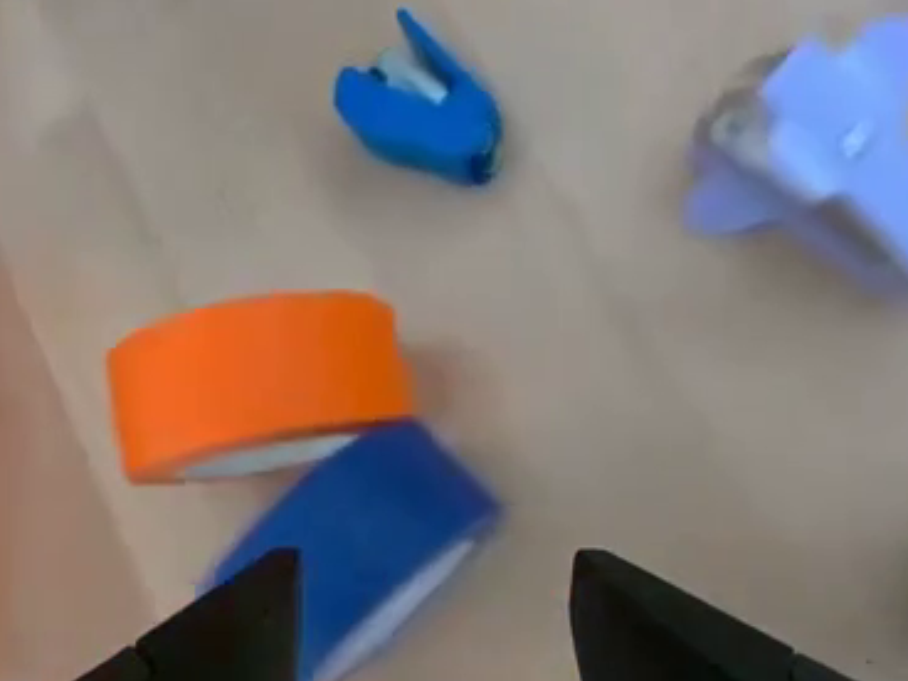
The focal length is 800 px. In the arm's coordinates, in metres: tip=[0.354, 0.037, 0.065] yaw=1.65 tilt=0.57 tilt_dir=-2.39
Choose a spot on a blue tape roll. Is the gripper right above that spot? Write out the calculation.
Blue tape roll: at (354, 558)
Going straight down, the gripper lands at: (530, 556)
Error right in the picture ≈ -0.019 m
Error up in the picture ≈ 0.003 m
Picture right, in the arm's axes = (cos(yaw), sin(yaw)) = (cos(1.65), sin(1.65)) = (-0.079, 0.997)
Picture up, in the arm's axes = (-sin(yaw), cos(yaw)) = (-0.997, -0.079)
Move = error right · picture right + error up · picture up = -0.019 · (-0.079, 0.997) + 0.003 · (-0.997, -0.079) = (-0.001, -0.019) m
New position = tip + move = (0.354, 0.037) + (-0.001, -0.019) = (0.353, 0.018) m
Length of the move = √((-0.001)² + (-0.019)²) = 0.019 m
Lined up (within 0.02 m)? 0.019 < 0.02, so yes
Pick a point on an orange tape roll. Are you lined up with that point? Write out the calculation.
Orange tape roll: at (260, 413)
Going straight down, the gripper lands at: (530, 556)
Error right in the picture ≈ -0.035 m
Error up in the picture ≈ 0.027 m
Picture right, in the arm's axes = (cos(yaw), sin(yaw)) = (cos(1.65), sin(1.65)) = (-0.079, 0.997)
Picture up, in the arm's axes = (-sin(yaw), cos(yaw)) = (-0.997, -0.079)
Move = error right · picture right + error up · picture up = -0.035 · (-0.079, 0.997) + 0.027 · (-0.997, -0.079) = (-0.024, -0.037) m
New position = tip + move = (0.354, 0.037) + (-0.024, -0.037) = (0.330, 0.000) m
Length of the move = √((-0.024)² + (-0.037)²) = 0.044 m
Lined up (within 0.02 m)? 0.044 ≥ 0.02, so no
